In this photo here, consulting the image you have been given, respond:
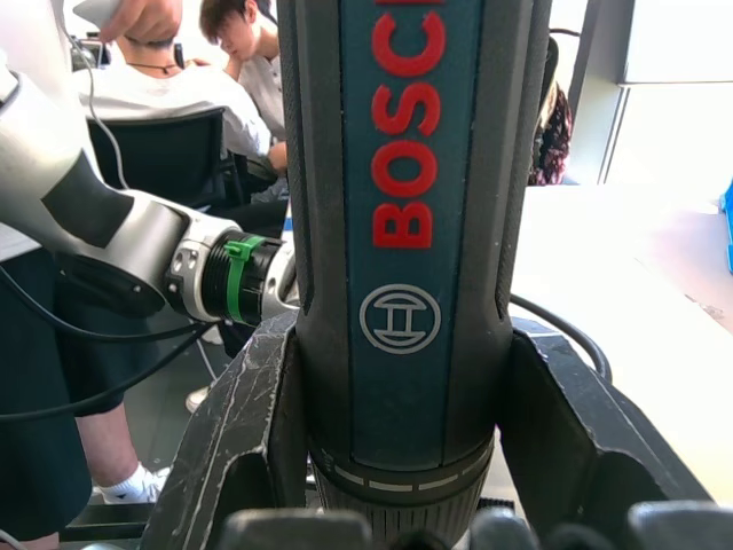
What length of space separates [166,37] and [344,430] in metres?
1.175

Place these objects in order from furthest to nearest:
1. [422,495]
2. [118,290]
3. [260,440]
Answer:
1. [118,290]
2. [422,495]
3. [260,440]

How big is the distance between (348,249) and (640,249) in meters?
0.536

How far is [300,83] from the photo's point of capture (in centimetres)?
6.0

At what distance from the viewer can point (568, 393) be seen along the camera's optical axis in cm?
6.3

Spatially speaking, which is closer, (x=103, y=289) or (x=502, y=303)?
(x=502, y=303)

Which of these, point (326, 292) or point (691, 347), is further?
point (691, 347)

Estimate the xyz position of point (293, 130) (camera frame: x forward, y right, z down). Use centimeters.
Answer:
(6.3, -1.1, -2.0)

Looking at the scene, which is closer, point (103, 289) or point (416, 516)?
point (416, 516)

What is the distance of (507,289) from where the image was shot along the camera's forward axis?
0.069m

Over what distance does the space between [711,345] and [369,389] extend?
1.251ft

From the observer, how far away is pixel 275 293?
0.872 feet

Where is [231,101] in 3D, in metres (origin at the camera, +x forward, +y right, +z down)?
(1.133, -0.350, -0.431)

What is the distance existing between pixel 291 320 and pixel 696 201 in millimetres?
763

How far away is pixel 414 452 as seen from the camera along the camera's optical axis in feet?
0.253

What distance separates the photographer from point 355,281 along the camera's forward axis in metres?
0.065

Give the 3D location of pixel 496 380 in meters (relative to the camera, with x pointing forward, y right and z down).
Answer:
(0.077, 0.022, 0.019)

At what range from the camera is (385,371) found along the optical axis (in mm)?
70

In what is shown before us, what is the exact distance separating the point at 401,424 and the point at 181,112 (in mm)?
1153

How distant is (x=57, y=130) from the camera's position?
0.808ft

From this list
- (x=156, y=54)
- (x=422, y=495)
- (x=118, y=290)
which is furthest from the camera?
(x=156, y=54)

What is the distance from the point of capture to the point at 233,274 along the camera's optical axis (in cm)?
27.5

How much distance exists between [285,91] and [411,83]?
0.061ft
